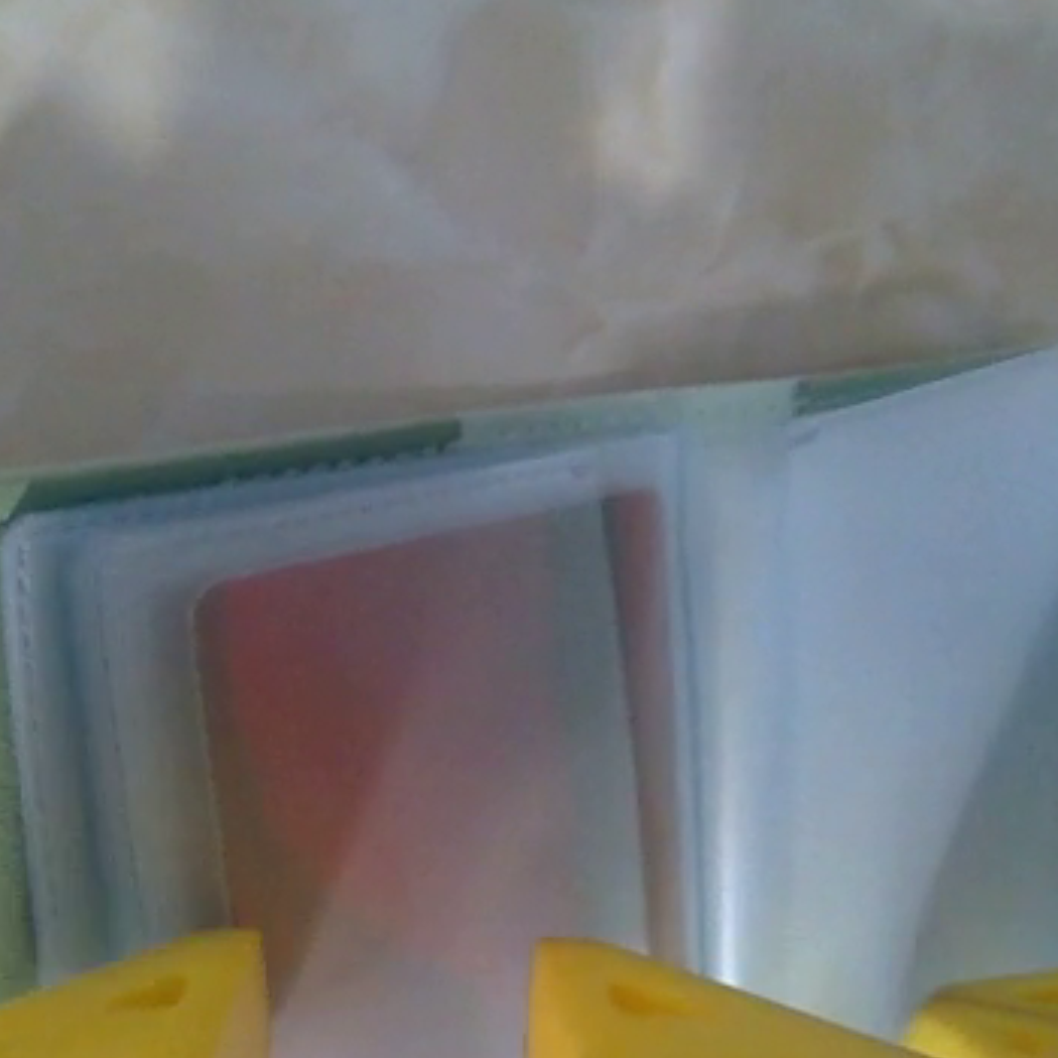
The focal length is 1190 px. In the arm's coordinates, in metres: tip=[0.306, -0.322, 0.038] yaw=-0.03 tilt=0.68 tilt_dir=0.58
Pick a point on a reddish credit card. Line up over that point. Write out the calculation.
Reddish credit card: pixel (409, 702)
Where the gripper would land: (330, 947)
Error right in the image ≈ 0.008 m
Error up in the image ≈ 0.020 m
Image right, in the arm's axes = (cos(yaw), sin(yaw)) = (cos(-0.03), sin(-0.03)) = (1.000, -0.030)
Image up, in the arm's axes = (-sin(yaw), cos(yaw)) = (0.030, 1.000)
Move = error right × image right + error up × image up = 0.008 × (1.000, -0.030) + 0.020 × (0.030, 1.000) = (0.009, 0.020) m
Target = tip + move = (0.306, -0.322) + (0.009, 0.020) = (0.315, -0.302) m
Length of the move = √(0.009² + 0.020²) = 0.022 m
Lined up before the move (within 0.02 m)? 0.022 ≥ 0.02, so no
